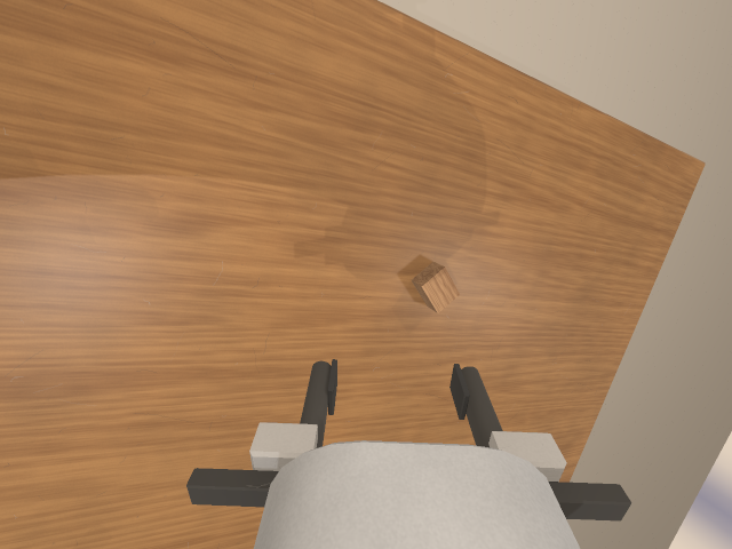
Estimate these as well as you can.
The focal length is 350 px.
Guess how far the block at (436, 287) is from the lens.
0.264 m
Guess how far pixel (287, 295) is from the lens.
0.234 m
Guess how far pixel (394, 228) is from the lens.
0.252 m
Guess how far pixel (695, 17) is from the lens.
1.483 m
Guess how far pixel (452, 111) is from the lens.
0.243 m
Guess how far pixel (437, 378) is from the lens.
0.316 m
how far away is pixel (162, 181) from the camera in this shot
0.186 m
